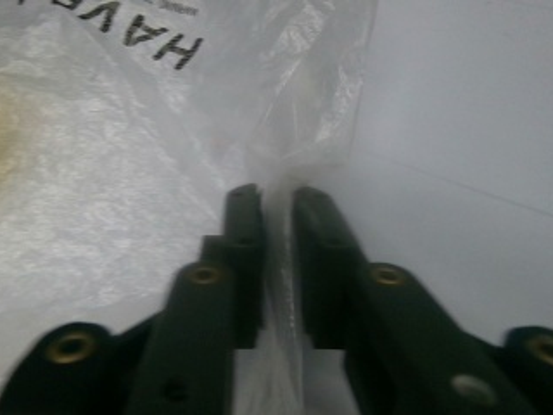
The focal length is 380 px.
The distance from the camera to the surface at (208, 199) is 0.109 m.
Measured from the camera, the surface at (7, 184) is 0.099 m away.
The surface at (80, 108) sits 0.116 m from the camera.
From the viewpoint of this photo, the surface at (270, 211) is 0.097 m away.
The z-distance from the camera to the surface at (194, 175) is 0.111 m.
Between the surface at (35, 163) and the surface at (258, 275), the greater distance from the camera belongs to the surface at (35, 163).
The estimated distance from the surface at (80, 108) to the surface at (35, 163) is 0.024 m.
